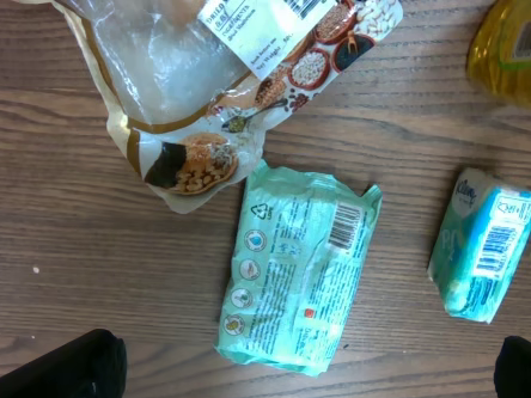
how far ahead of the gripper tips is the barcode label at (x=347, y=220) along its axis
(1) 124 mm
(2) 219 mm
1
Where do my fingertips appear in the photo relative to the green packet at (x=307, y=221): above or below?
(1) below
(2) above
1
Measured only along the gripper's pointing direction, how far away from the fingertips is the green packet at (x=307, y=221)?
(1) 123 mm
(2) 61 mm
1
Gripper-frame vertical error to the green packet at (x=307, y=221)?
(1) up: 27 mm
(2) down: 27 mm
2
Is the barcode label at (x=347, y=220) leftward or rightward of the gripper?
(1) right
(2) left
1
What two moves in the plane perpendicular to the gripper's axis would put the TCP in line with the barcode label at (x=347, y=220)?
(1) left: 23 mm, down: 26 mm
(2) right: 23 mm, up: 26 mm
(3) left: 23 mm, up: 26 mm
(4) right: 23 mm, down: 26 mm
4
